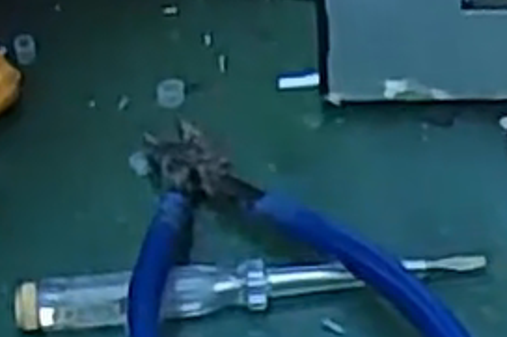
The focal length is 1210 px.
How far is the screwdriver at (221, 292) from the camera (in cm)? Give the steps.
Edges: (14, 309), (487, 264)
Actual span across the view ≈ 14.3 cm
Apparent span = √((487 − 14)² + (309 − 264)²) = 475 px
Distance = focal length × actual span ÷ apparent span = 1210 × 14.3 ÷ 475 = 36.4 cm
